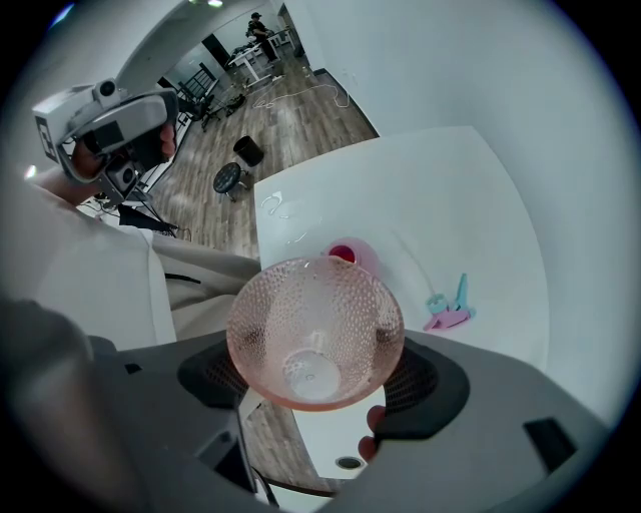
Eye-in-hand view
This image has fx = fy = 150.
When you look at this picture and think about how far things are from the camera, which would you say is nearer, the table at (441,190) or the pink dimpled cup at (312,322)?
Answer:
The pink dimpled cup is the nearer one.
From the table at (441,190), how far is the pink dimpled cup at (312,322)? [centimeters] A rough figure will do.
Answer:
I'd say 33 centimeters.
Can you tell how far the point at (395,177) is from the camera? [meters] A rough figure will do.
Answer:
About 0.26 meters from the camera.
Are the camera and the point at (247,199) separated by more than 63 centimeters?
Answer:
yes
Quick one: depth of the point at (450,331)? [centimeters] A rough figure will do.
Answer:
About 19 centimeters.
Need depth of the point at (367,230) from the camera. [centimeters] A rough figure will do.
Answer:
Depth: 26 centimeters.
